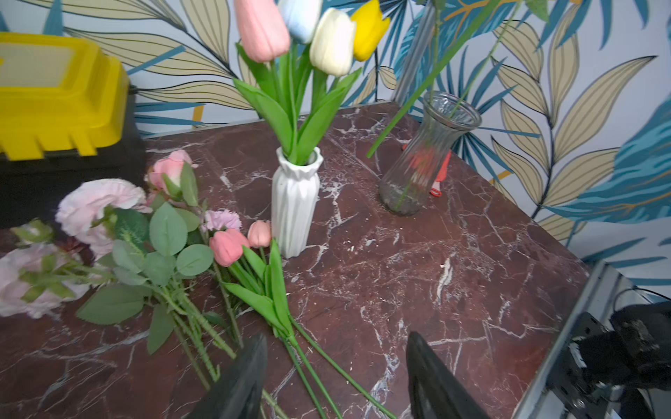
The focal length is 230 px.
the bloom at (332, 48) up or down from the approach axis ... up
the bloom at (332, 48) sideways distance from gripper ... 2 millimetres left
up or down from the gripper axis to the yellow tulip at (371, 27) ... up
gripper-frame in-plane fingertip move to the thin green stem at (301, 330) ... 46 millimetres left / 203 millimetres down
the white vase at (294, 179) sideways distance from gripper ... 47 millimetres left
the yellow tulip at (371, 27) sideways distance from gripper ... 33 millimetres right
